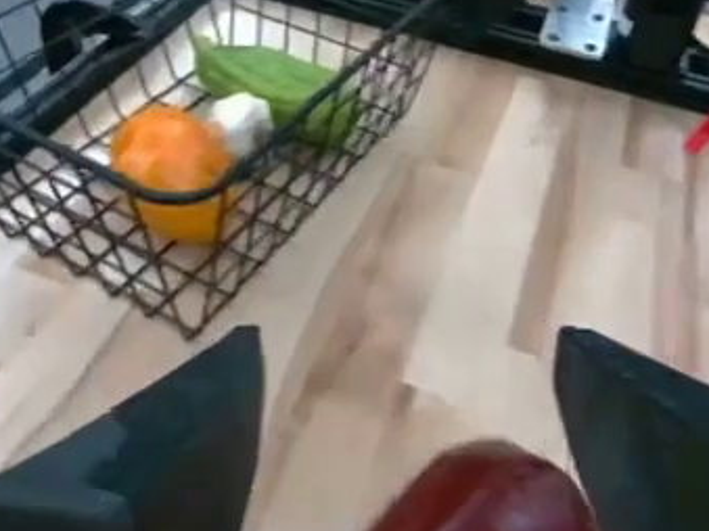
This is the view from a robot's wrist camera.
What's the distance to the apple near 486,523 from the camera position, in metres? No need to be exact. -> about 0.22 metres
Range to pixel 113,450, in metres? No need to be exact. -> about 0.07 metres
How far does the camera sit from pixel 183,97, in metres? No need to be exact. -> about 0.48 metres
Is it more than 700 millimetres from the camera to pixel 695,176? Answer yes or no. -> no
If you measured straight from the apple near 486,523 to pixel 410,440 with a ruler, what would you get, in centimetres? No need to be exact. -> about 10 centimetres
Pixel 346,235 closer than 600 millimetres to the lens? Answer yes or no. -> yes
